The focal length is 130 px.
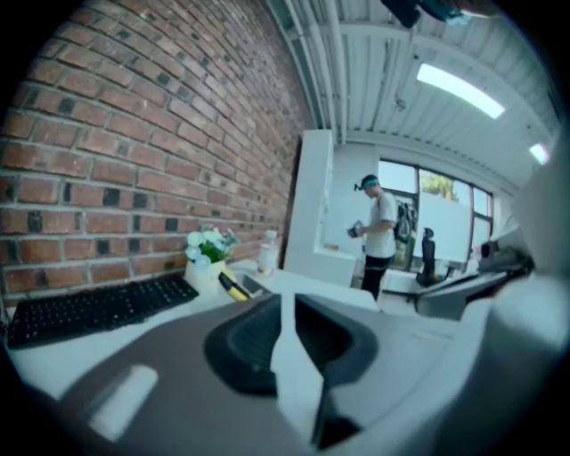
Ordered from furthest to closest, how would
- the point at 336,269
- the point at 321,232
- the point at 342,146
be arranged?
1. the point at 342,146
2. the point at 321,232
3. the point at 336,269

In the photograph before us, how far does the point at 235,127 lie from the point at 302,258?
1029 mm

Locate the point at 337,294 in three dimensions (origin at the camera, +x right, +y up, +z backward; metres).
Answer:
(0.185, -0.236, -0.439)

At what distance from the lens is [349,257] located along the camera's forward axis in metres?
1.056

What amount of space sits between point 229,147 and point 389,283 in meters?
2.767

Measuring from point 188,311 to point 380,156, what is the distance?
10.178 feet

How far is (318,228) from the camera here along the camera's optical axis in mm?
1127

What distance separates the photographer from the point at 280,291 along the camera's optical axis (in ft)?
1.352

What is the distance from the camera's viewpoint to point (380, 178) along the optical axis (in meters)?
2.163

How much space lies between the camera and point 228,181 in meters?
0.525

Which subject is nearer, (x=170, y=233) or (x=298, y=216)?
(x=170, y=233)

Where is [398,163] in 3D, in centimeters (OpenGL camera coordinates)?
(222.9, 130.5, -203.3)

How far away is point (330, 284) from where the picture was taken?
0.519m

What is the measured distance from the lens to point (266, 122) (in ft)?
2.202

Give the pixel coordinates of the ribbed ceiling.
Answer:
(356, 71)

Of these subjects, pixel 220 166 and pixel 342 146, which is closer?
pixel 220 166

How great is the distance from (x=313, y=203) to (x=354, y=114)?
6.443 feet

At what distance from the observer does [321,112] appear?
1404 millimetres
